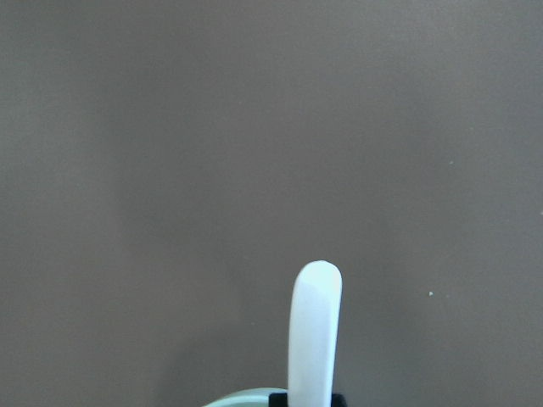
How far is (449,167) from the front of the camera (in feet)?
0.768

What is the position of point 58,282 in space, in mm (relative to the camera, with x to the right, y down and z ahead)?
(-164, 62, 300)

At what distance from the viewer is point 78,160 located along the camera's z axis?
30.1 centimetres

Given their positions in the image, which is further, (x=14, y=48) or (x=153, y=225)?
(x=14, y=48)

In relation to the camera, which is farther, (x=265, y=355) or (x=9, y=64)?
(x=9, y=64)

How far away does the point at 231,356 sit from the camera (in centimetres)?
26.3

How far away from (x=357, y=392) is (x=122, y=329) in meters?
0.168

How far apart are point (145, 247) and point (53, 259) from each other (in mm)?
80

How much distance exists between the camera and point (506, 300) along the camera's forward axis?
0.224 m

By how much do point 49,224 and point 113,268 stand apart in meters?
0.066

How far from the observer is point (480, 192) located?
22.9 centimetres

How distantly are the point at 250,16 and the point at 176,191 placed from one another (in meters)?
0.132

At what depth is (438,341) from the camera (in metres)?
0.232

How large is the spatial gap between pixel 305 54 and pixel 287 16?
30 millimetres

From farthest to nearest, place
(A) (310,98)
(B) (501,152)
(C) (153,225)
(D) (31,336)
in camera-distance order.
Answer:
(D) (31,336) → (C) (153,225) → (A) (310,98) → (B) (501,152)

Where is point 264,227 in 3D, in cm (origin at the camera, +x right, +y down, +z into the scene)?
(-0.6, 1.7, 26.1)

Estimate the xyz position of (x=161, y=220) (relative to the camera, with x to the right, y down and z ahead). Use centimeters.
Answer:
(-7.9, 1.3, 28.0)

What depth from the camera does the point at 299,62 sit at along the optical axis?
260mm

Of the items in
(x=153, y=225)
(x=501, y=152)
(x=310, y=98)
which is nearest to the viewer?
(x=501, y=152)

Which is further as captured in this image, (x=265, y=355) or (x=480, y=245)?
(x=265, y=355)

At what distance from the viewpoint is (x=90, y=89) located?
0.301m

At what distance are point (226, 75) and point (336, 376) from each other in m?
0.212

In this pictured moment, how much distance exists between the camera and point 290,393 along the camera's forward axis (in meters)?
0.159
